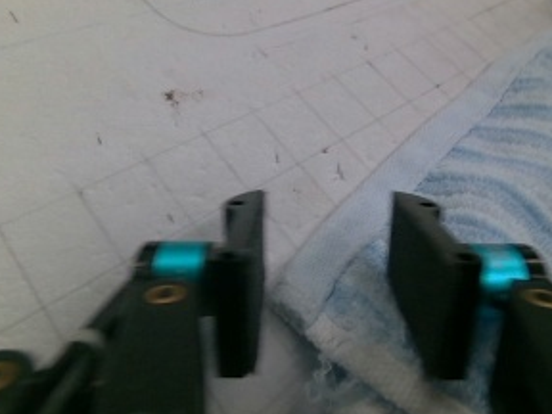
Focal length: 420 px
Say the depth of the spot at (317, 347). In cm, please.
Answer: about 8.7 centimeters
what is distance of the spot at (413, 133) to the camera
In cm, please.
Answer: about 14.9 centimeters
Depth check: is the spot at (418, 154) in front of the spot at (324, 6) from the camera's point of view?
Answer: yes
Which is more close to camera, the spot at (543, 342) or the spot at (213, 33)?
Answer: the spot at (543, 342)
From where this photo was taken, how far away is the spot at (455, 217)? In cm, please.
Answer: about 11.0 centimeters
